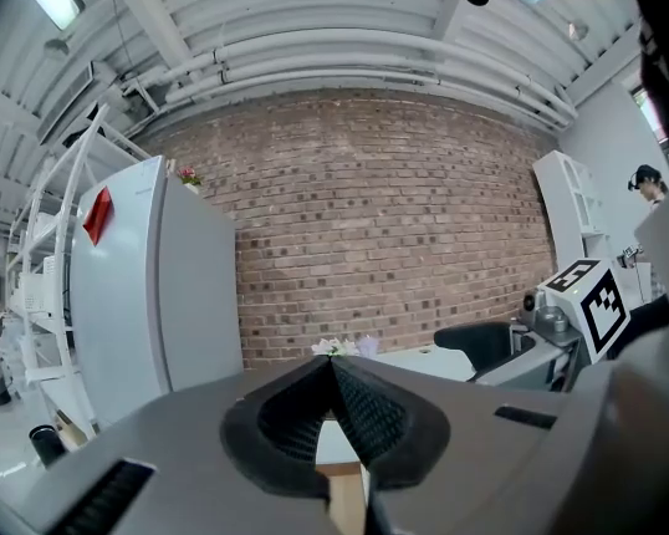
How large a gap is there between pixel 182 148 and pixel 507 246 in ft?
7.901

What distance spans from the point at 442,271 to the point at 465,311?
0.287m

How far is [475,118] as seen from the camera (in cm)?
110.4

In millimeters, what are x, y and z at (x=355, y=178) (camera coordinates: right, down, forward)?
(118, -507, 1008)

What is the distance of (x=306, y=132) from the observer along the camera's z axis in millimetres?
1026

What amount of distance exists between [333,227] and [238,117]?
3.572ft

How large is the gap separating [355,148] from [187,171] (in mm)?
906

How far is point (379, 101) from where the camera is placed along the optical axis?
1.069m

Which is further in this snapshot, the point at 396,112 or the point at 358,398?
the point at 396,112

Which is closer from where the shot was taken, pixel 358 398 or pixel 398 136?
pixel 358 398

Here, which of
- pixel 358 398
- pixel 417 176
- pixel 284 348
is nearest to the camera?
pixel 358 398

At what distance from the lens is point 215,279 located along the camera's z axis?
69.8 cm

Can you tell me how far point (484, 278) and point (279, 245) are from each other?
4.034 ft

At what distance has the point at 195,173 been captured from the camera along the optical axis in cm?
99.2

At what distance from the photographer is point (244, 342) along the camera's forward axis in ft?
3.024

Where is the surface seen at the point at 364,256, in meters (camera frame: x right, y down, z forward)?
(0.159, -0.055, 0.977)

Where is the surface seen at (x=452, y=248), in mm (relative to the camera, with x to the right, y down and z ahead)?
(685, -109, 998)

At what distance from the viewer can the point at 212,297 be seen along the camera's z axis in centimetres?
66.0

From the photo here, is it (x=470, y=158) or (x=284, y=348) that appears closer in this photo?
(x=284, y=348)

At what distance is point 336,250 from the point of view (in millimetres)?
975

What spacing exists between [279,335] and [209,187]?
981 millimetres

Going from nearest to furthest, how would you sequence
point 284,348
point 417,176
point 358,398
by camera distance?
point 358,398 < point 284,348 < point 417,176

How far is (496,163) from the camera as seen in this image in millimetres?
1067
